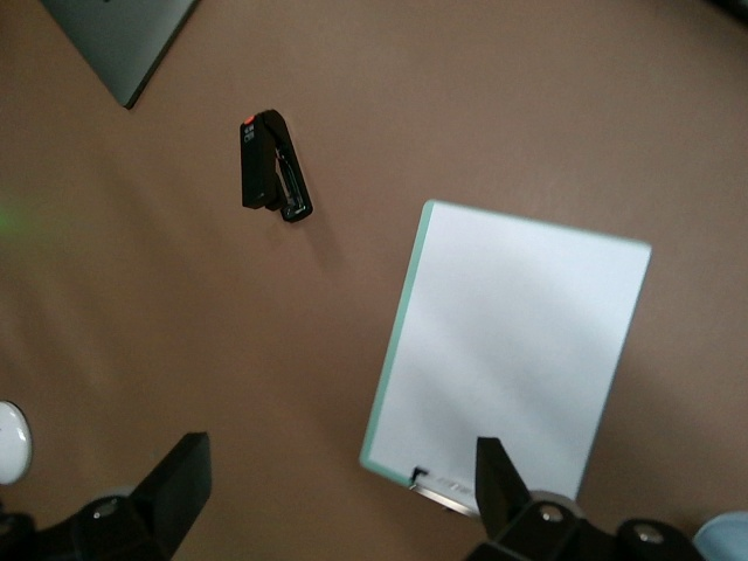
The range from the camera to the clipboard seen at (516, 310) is 45.2 cm.
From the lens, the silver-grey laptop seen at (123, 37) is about 66.3 cm away.
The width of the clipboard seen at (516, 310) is 22.0 cm.
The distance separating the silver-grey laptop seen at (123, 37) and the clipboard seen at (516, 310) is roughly 67.9 cm.
